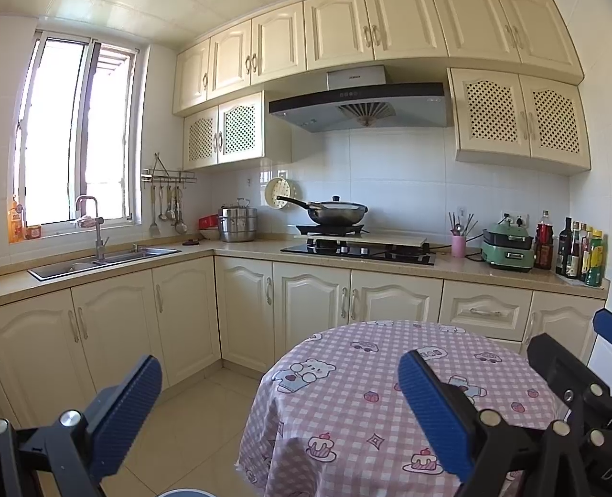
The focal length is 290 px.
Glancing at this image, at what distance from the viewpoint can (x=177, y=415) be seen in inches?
47.85

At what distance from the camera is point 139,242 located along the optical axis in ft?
5.72

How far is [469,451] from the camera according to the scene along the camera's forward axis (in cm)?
6.1

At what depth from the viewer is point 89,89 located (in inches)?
51.56

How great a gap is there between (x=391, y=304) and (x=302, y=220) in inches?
38.12

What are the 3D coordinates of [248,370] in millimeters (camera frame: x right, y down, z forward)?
(-338, 724, 1626)

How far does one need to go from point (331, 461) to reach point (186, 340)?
1.36 m

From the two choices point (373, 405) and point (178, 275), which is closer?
point (373, 405)

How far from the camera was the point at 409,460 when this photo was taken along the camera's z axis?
29.0cm

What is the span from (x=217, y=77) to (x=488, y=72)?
162.9cm

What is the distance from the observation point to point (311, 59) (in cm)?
136.6

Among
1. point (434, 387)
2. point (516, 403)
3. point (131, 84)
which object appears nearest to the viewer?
point (434, 387)

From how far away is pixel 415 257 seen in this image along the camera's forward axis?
135.0 centimetres

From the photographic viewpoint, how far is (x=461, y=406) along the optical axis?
7.6 centimetres

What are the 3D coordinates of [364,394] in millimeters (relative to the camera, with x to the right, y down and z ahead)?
(105, 246, 450)

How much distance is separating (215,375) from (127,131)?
1.79m

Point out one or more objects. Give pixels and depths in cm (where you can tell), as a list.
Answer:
- green cooker (508, 247): 104.4 cm
- wok (335, 214): 151.2 cm
- sink (104, 261)
- round table (371, 430): 35.7 cm

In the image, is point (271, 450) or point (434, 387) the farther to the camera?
point (271, 450)
